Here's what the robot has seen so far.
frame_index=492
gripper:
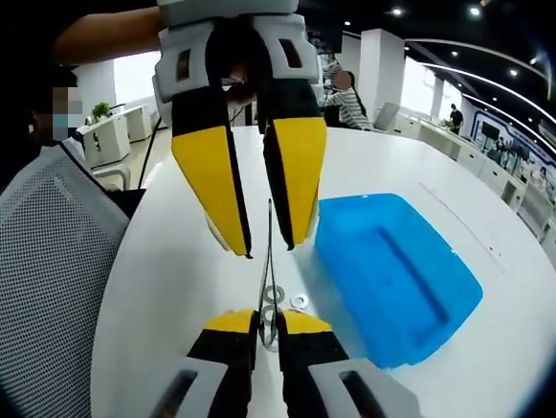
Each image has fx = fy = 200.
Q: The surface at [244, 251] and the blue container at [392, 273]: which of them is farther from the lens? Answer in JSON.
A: {"estimate": "blue container at [392, 273]"}
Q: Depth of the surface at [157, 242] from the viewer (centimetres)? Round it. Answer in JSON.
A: {"estimate_cm": 21}
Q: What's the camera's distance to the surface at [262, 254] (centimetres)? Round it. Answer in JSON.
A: {"estimate_cm": 21}
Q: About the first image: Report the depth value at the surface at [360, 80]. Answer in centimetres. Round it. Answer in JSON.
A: {"estimate_cm": 338}
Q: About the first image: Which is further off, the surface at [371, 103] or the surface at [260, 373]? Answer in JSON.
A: {"estimate": "surface at [371, 103]"}
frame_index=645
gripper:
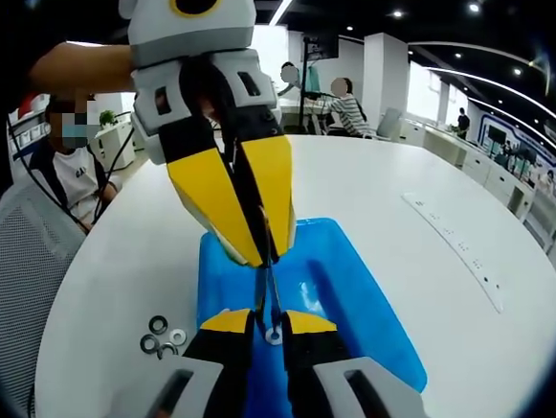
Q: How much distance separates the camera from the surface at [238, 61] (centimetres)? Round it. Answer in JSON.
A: {"estimate_cm": 10}
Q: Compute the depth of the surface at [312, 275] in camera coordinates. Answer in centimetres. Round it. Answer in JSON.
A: {"estimate_cm": 19}
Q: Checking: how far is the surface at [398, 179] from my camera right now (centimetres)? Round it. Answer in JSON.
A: {"estimate_cm": 42}
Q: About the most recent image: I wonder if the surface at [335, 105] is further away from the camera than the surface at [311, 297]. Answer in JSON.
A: {"estimate": true}
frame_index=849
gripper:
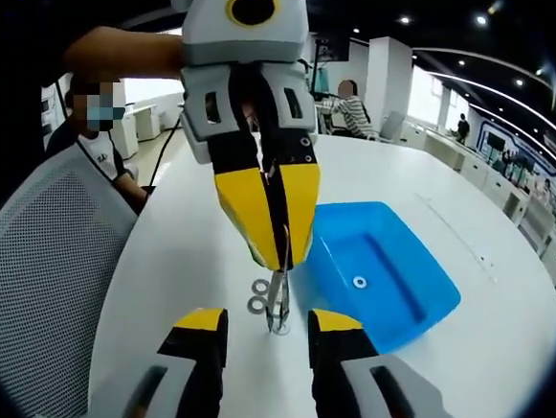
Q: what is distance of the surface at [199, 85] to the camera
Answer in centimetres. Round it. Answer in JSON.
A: {"estimate_cm": 10}
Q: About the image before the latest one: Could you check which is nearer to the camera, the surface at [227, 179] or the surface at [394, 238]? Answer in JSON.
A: {"estimate": "surface at [227, 179]"}
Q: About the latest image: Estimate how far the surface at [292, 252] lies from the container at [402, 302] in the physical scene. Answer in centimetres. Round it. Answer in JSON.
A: {"estimate_cm": 18}
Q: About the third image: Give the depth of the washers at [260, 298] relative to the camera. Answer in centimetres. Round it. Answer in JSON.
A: {"estimate_cm": 18}
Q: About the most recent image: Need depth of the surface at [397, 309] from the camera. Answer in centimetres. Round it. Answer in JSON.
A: {"estimate_cm": 17}
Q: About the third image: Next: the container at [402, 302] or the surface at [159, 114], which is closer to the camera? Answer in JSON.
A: {"estimate": "container at [402, 302]"}
